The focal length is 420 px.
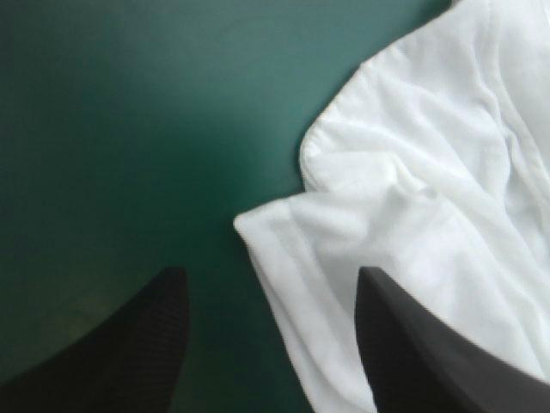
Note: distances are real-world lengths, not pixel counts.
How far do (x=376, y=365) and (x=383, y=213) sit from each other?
0.195ft

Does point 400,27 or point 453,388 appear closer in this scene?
point 453,388

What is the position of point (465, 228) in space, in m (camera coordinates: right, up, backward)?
(0.070, -0.016, -0.154)

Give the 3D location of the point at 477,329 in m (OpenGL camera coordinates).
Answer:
(0.075, -0.053, -0.157)

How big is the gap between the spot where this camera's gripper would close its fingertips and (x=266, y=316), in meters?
0.039

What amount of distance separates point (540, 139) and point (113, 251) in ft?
0.517

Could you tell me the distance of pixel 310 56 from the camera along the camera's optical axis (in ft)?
0.483

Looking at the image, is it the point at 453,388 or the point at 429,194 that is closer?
the point at 453,388

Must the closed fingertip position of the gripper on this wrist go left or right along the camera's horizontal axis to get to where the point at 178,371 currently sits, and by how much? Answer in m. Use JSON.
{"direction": "left", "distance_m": 0.025}

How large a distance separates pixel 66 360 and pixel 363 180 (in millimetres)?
106

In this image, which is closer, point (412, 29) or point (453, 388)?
point (453, 388)

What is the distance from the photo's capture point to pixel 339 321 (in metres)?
0.151

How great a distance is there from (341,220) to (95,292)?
0.291ft

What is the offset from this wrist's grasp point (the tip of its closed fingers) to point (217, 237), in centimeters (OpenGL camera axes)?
(-2.1, 1.3, -3.1)

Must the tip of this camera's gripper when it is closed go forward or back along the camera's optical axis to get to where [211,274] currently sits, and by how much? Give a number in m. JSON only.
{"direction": "forward", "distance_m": 0.032}

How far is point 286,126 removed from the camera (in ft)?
0.488

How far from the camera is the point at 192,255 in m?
0.151

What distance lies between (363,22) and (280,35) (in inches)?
1.15

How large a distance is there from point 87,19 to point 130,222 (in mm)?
69

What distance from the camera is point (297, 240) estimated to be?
0.485 feet

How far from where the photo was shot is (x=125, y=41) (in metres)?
0.142

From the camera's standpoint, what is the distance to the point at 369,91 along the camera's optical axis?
0.147m

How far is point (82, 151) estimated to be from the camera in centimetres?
14.4

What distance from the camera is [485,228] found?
0.510 feet

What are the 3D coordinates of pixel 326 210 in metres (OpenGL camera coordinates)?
(0.019, -0.009, -0.146)
